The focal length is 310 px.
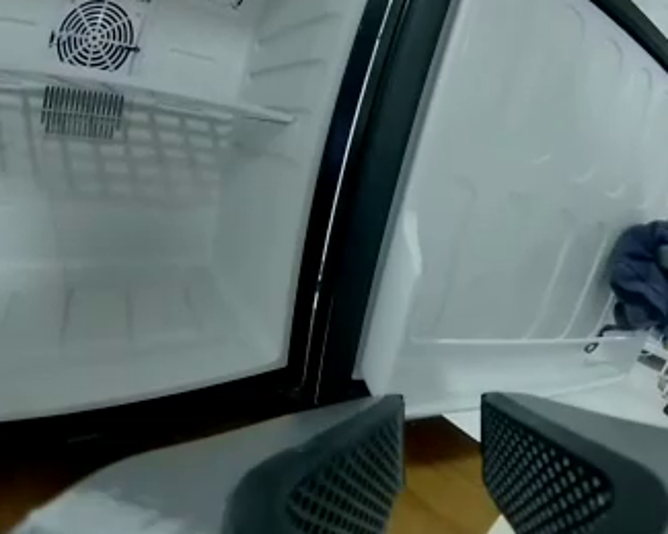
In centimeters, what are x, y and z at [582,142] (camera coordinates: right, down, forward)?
(22.0, -11.5, 20.8)

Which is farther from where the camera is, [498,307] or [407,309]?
[498,307]

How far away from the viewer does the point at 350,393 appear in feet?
0.930

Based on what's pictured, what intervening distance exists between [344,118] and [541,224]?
0.196 meters

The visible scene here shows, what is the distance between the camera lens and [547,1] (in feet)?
0.517

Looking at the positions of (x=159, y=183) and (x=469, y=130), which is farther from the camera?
(x=159, y=183)

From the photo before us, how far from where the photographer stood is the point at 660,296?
0.204 meters

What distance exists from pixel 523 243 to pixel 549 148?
0.090 m

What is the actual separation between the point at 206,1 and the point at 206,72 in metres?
0.084

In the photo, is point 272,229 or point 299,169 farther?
point 272,229

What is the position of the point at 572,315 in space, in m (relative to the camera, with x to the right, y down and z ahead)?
(0.264, 0.062, 0.283)

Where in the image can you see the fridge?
(54, 218)

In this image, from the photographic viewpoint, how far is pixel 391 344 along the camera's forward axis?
0.209 m

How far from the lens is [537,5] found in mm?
160

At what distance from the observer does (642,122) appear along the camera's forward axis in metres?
0.198

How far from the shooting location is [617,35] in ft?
0.537

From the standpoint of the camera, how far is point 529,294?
0.265 meters

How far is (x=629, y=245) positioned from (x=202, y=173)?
0.515 metres
